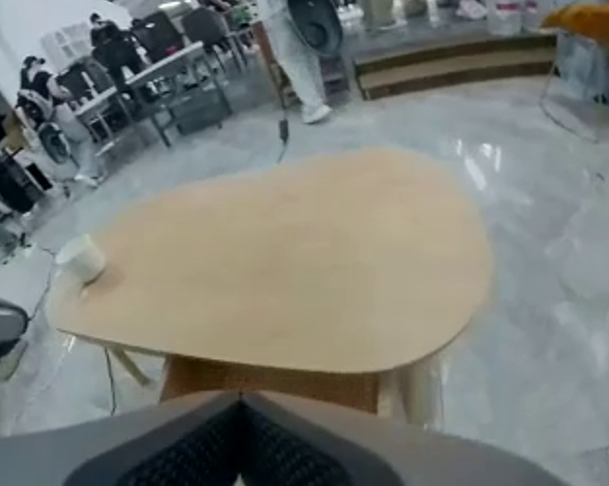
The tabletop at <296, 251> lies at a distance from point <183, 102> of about 3.02 metres.
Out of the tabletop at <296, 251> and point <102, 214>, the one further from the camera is point <102, 214>.
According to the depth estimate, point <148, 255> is 0.60 metres from the camera.
